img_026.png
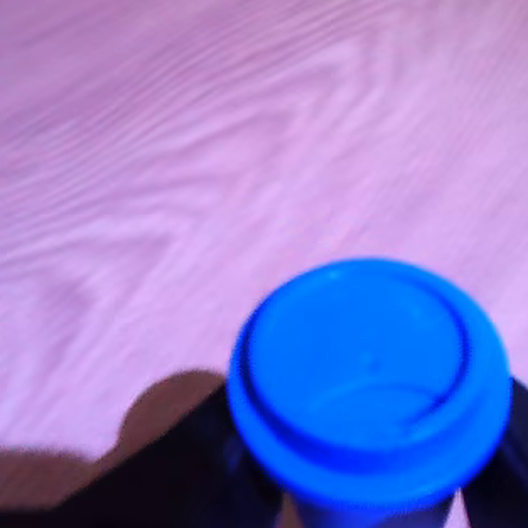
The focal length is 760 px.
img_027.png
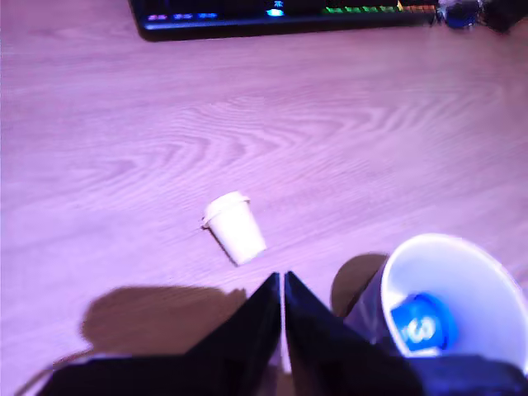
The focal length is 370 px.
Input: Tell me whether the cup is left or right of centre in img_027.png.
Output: right
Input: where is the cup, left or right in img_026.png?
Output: right
